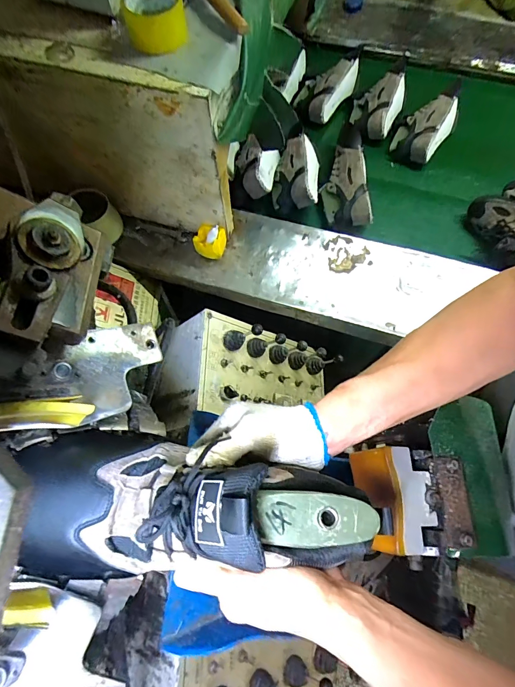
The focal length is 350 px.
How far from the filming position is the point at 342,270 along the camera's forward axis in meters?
0.843

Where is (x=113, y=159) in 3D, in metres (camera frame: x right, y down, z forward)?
(-0.299, -0.380, 0.748)

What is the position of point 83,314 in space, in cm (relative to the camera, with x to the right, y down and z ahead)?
(-14.2, -2.3, 29.2)

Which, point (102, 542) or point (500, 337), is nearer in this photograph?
point (102, 542)

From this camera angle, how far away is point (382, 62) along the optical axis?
1124 millimetres

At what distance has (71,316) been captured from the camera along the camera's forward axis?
284 millimetres

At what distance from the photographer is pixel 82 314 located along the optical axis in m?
0.291

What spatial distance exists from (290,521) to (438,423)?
235mm

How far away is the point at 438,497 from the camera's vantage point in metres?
0.356

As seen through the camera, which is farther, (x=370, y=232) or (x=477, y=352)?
(x=370, y=232)

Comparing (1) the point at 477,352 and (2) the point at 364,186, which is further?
(2) the point at 364,186

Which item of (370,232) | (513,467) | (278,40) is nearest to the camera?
(513,467)

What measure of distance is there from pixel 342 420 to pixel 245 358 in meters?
0.393

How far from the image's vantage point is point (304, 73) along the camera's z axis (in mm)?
1091

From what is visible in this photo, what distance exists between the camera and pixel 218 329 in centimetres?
68.6

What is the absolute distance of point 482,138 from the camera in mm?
1058

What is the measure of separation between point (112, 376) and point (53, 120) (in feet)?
2.103

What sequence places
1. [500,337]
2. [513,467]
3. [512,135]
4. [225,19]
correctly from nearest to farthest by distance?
[500,337]
[513,467]
[225,19]
[512,135]

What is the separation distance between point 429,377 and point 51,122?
82.4 centimetres

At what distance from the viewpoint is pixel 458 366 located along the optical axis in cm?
33.6

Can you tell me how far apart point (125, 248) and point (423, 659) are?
882 mm

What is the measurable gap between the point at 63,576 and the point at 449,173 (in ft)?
4.021

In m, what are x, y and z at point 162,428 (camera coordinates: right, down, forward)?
(-0.102, 0.092, 0.379)
